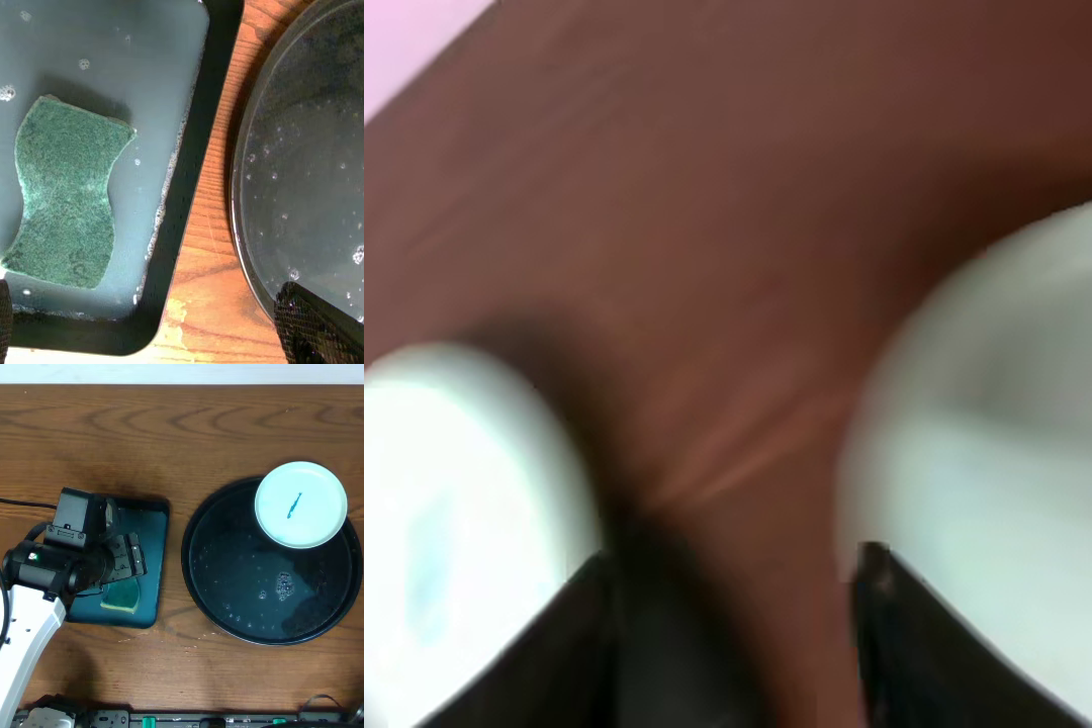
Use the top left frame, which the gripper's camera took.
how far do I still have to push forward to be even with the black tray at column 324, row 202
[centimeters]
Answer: 18.5 centimeters
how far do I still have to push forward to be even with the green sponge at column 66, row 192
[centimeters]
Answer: 11.7 centimeters
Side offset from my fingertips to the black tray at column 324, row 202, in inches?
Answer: right 6.4 inches
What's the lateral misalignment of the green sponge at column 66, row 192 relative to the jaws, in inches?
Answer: left 2.0 inches
